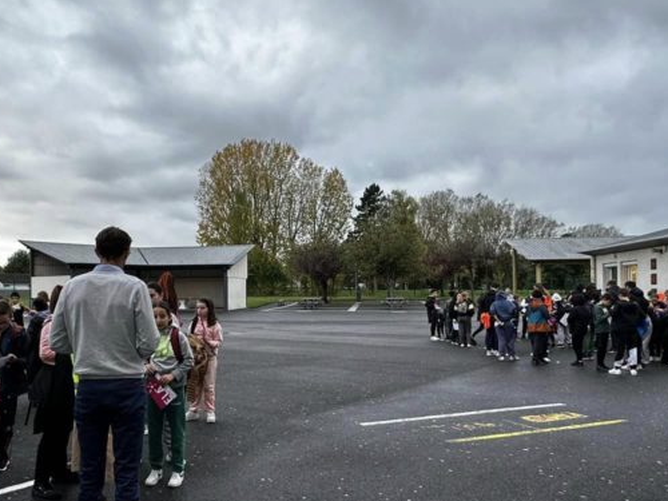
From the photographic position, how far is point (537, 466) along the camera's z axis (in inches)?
238

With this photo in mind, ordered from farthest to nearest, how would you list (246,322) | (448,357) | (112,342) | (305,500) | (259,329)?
1. (246,322)
2. (259,329)
3. (448,357)
4. (305,500)
5. (112,342)

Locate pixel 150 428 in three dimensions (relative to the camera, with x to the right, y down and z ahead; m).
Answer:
(-1.73, 1.67, 5.11)

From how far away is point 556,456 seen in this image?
21.2ft

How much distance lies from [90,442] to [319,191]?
56.8 m

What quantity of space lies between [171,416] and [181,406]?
12cm

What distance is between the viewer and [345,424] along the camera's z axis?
307 inches

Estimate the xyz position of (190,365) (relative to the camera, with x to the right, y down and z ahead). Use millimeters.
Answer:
(-1354, 1077, 5160)

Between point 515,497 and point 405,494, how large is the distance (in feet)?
3.04

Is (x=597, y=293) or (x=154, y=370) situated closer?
(x=154, y=370)

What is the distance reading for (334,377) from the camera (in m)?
12.2

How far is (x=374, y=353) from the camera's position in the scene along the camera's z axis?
664 inches

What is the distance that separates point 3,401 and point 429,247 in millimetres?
50224

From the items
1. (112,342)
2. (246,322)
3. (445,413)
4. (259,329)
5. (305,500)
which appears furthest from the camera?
(246,322)

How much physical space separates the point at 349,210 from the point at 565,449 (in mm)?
53609

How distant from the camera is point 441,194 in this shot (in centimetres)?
6457

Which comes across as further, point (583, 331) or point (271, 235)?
point (271, 235)

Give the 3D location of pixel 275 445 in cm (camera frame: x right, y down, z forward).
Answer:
(-71, 230, 659)

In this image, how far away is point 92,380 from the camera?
3.29 metres

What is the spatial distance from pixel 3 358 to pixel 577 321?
13.2 m

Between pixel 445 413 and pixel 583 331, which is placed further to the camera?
pixel 583 331

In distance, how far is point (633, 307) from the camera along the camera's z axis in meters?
13.1

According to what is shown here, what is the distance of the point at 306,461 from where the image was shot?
599cm
